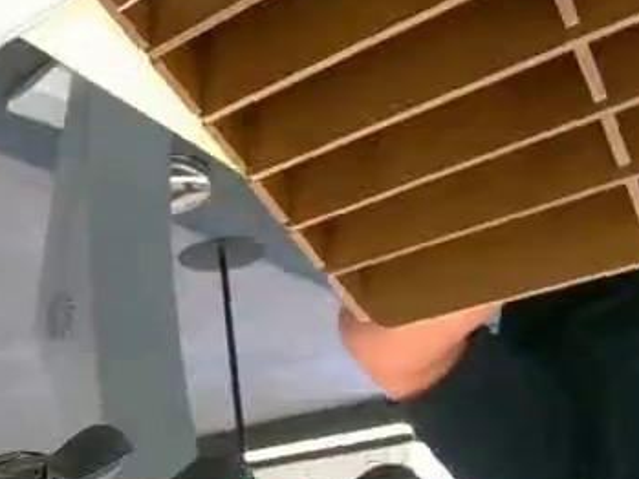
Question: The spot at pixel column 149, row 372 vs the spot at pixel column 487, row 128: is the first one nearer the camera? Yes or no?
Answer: no

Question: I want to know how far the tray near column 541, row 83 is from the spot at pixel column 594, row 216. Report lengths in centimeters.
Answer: 5.4cm or so.

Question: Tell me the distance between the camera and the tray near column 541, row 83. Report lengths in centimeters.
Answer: 23.6cm from the camera.

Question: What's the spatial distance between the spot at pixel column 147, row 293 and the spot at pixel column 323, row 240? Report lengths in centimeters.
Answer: I'd say 119.6cm.

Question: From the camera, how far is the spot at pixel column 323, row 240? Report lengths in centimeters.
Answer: It's about 27.9cm away.

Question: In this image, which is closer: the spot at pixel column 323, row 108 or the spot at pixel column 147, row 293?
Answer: The spot at pixel column 323, row 108.

